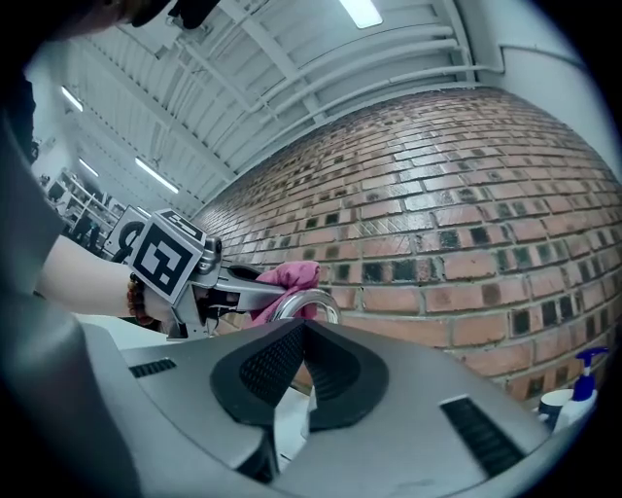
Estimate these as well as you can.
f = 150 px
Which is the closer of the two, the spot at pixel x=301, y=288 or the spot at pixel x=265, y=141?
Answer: the spot at pixel x=301, y=288
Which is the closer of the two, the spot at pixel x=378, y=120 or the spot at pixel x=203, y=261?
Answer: the spot at pixel x=203, y=261
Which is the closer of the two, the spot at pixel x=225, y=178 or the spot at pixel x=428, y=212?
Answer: the spot at pixel x=428, y=212
